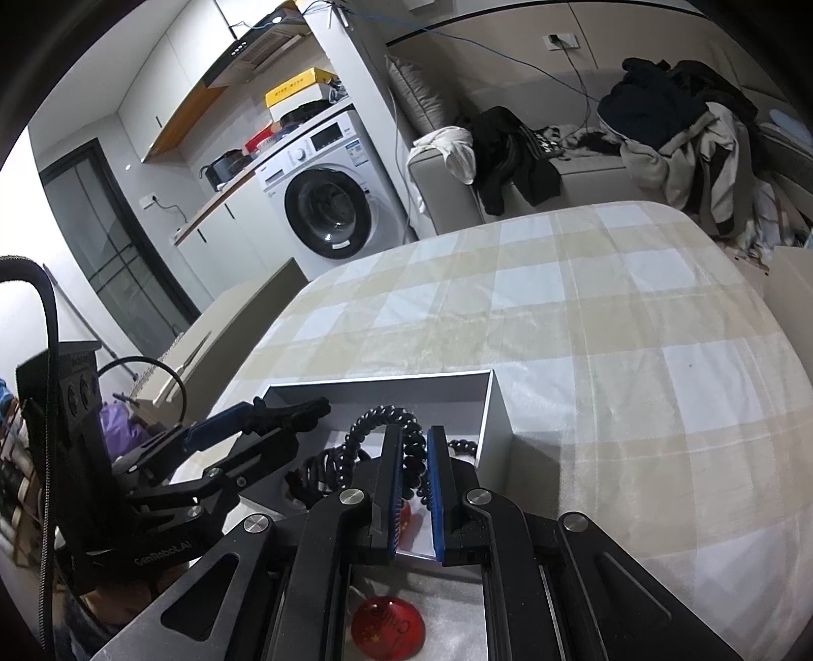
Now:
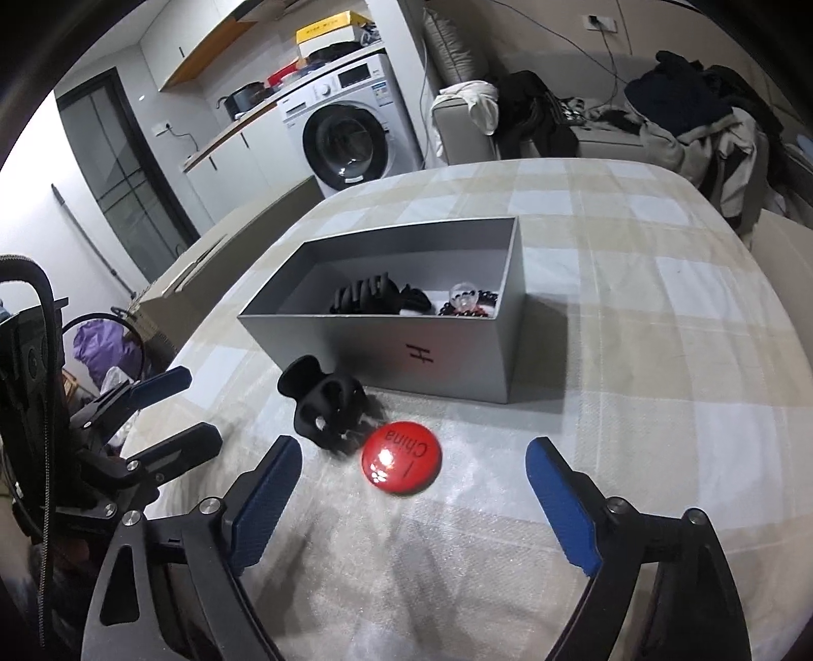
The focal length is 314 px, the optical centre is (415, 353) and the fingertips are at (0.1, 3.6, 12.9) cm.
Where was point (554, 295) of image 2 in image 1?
[545, 434]
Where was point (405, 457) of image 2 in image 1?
[390, 632]
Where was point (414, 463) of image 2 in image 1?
[399, 638]
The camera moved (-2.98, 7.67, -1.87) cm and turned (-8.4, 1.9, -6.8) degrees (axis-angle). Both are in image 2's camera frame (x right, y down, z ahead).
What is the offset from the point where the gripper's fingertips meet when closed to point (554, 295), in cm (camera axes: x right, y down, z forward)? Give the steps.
Same point in image 1: (545, 434)
Lens distortion: too large to triangulate
Depth ~ 21.4 cm
Right of the camera ~ 10.2 cm
Down from the camera ~ -4.3 cm
From the fingertips = (right, down, depth) - fingertips = (10.2, -4.3, 21.4) - (0.1, 3.6, 12.9) = (10.1, -7.9, 8.5) cm
Is that point where the fingertips would close? no
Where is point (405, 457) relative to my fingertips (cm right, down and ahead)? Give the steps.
Same point in image 1: (390, 632)
Lens distortion: too large to triangulate
Depth ~ 15.9 cm
Right of the camera ~ -0.5 cm
Down from the camera ~ 5.5 cm
From the fingertips = (right, down, depth) - fingertips = (-0.5, 5.5, 15.9) - (0.1, 3.6, 12.9) = (-0.6, 1.9, 3.0) cm
Is that point where the fingertips would close? no
